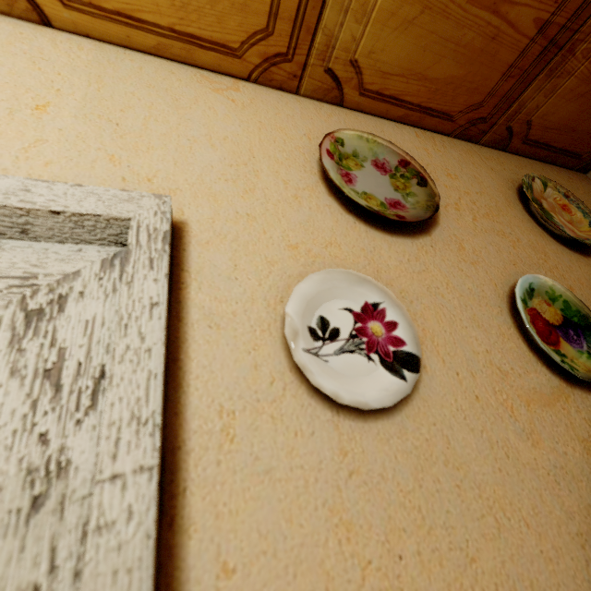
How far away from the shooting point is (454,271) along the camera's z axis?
2.52 feet

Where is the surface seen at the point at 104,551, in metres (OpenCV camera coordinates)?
(-0.18, 0.24, 0.28)

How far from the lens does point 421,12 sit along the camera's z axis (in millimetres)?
849

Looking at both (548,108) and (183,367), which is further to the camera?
(548,108)

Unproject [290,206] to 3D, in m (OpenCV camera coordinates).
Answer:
(-0.01, -0.21, 0.69)

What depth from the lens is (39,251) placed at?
0.45 m

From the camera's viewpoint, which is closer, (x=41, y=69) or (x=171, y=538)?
(x=171, y=538)

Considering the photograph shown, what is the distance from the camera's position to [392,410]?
1.68 feet

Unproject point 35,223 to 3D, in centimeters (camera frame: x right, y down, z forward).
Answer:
(-39, -11, 44)

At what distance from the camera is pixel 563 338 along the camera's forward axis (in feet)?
2.46

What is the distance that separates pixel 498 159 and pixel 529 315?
862 millimetres

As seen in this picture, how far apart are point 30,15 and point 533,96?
161 centimetres

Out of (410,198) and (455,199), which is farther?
(455,199)

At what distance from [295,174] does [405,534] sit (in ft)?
2.48

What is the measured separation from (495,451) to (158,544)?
1.82ft

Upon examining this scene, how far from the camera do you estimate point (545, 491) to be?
524 mm

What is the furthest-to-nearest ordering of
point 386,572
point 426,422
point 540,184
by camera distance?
1. point 540,184
2. point 426,422
3. point 386,572

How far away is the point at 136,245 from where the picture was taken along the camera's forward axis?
448 mm

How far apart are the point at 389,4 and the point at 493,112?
2.05ft

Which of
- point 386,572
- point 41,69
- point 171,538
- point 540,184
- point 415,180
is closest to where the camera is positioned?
point 171,538

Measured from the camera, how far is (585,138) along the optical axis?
1350 millimetres

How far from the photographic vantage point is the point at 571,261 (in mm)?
1001

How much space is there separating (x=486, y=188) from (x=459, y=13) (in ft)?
1.75
